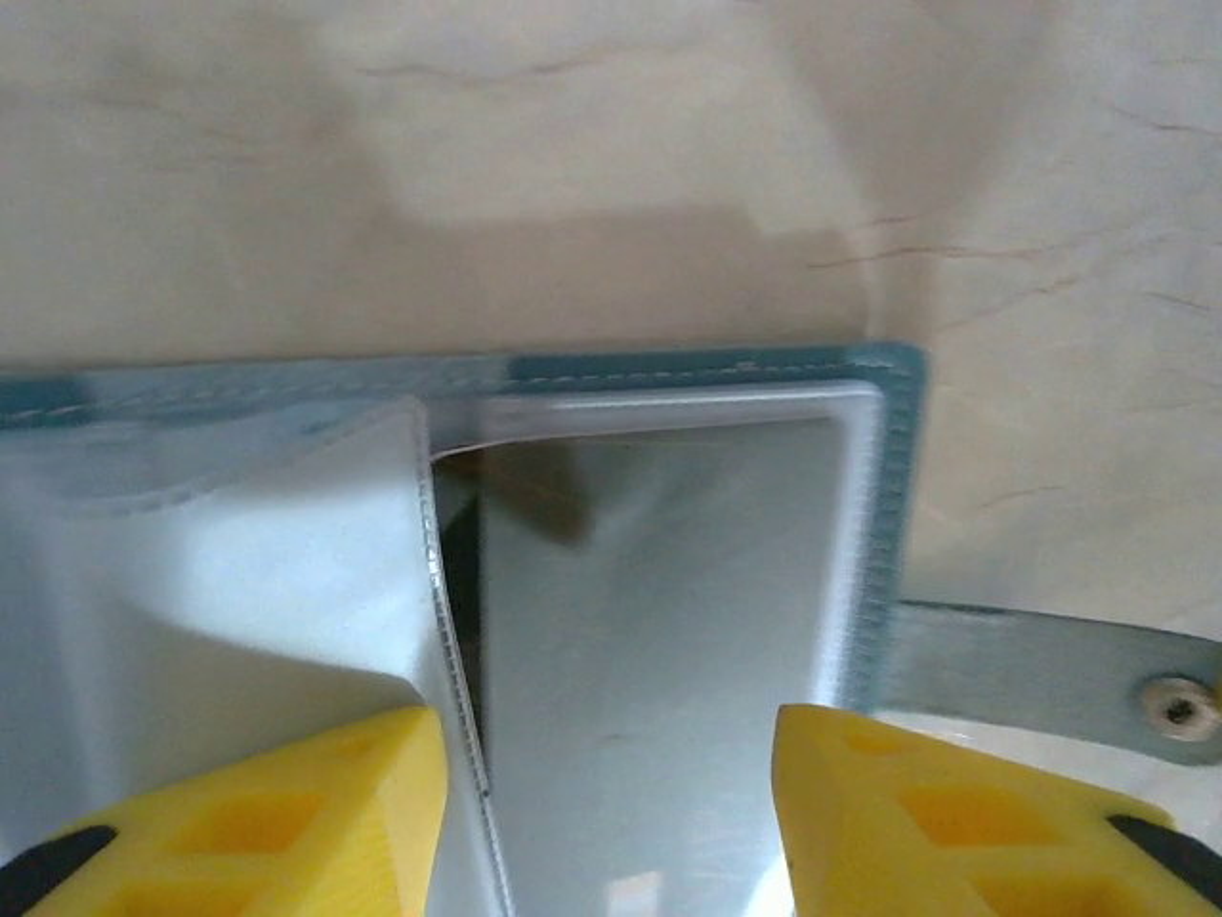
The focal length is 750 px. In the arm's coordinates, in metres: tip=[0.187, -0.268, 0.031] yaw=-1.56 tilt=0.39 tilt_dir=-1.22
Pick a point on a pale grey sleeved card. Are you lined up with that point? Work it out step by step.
Pale grey sleeved card: pixel (659, 631)
Where the gripper would land: (580, 700)
Error right in the image ~ 0.012 m
Error up in the image ~ 0.008 m
Image right, in the arm's axes = (cos(yaw), sin(yaw)) = (cos(-1.56), sin(-1.56)) = (0.011, -1.000)
Image up, in the arm's axes = (-sin(yaw), cos(yaw)) = (1.000, 0.011)
Move = error right * image right + error up * image up = 0.012 * (0.011, -1.000) + 0.008 * (1.000, 0.011) = (0.008, -0.012) m
New position = tip + move = (0.187, -0.268) + (0.008, -0.012) = (0.195, -0.280) m
Distance to move = sqrt(0.008**2 + (-0.012)**2) = 0.014 m
Lined up (within 0.02 m)? 0.014 < 0.02, so yes
